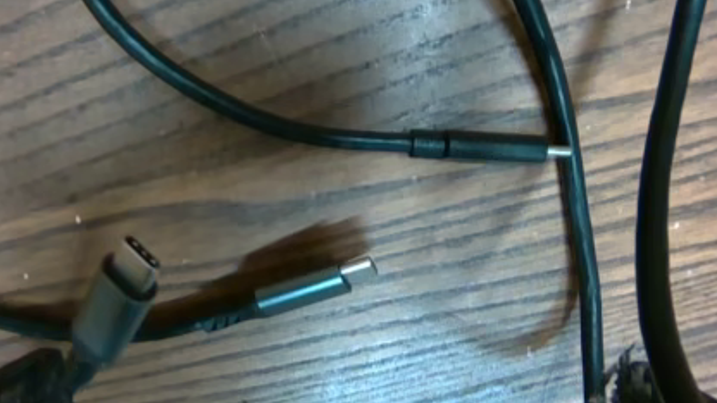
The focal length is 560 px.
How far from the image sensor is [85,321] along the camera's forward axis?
0.128m

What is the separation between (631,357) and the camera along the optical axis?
149mm

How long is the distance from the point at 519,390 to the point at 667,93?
8.3cm

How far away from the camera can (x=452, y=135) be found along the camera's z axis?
0.423 ft

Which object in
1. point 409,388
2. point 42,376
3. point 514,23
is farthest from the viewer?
point 409,388

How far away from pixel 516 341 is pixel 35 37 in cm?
13.5

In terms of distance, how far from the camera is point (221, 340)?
0.459 feet

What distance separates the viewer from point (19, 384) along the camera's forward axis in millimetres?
81

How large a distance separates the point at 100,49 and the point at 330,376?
9.5 centimetres

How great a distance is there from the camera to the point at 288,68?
0.124 metres

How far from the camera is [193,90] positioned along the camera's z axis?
12.1cm

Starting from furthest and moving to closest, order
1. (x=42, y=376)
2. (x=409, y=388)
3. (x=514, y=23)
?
(x=409, y=388)
(x=514, y=23)
(x=42, y=376)

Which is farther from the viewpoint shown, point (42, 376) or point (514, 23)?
point (514, 23)

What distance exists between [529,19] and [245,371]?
10.8cm

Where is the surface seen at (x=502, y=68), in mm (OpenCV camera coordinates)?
(33, -30, 127)

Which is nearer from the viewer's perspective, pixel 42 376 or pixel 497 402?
pixel 42 376

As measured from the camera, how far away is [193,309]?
13.7cm

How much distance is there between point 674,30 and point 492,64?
43 millimetres

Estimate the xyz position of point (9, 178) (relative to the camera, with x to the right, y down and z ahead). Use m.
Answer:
(-0.080, -0.005, 0.126)

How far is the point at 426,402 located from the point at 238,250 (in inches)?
2.51

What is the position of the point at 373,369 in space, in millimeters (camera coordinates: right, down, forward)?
(4, 43, 145)

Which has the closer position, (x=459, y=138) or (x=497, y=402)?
(x=459, y=138)

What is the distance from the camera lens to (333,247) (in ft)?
0.444
